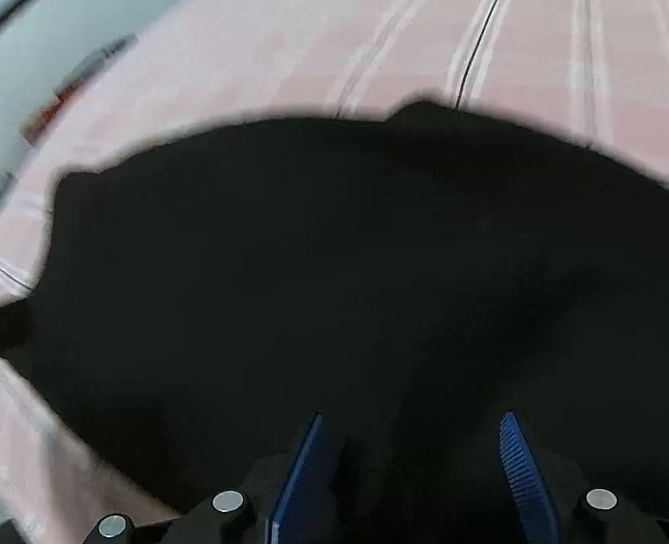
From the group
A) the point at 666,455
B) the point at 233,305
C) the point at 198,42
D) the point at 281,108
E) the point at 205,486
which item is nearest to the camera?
the point at 666,455

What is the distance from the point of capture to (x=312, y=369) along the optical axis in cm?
18.0

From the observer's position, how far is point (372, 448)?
15.3 centimetres

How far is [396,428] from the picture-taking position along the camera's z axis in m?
0.153

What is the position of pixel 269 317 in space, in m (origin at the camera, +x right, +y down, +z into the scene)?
(-0.033, 0.022, 0.202)

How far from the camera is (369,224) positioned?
209mm

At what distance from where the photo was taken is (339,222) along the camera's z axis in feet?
0.705

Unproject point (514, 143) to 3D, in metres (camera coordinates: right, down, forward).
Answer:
(0.099, -0.076, 0.210)

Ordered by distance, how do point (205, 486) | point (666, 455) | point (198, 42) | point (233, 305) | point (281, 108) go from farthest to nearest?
1. point (198, 42)
2. point (281, 108)
3. point (233, 305)
4. point (205, 486)
5. point (666, 455)

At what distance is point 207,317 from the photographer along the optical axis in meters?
0.216

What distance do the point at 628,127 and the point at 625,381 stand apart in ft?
0.559

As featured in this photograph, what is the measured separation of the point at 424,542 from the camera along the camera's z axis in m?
0.128

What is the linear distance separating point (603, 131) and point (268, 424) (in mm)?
251

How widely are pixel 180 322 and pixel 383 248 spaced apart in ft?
0.393

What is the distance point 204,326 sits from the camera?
0.699 feet

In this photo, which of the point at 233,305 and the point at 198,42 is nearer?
the point at 233,305

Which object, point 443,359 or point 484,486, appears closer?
point 484,486

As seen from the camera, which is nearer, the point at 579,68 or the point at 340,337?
the point at 340,337

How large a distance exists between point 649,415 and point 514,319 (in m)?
0.071

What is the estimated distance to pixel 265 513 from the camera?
0.076m

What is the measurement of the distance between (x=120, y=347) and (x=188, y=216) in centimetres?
9.5

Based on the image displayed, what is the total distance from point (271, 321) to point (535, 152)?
6.64 inches

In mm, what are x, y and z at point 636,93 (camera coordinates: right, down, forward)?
(201, -135, 210)
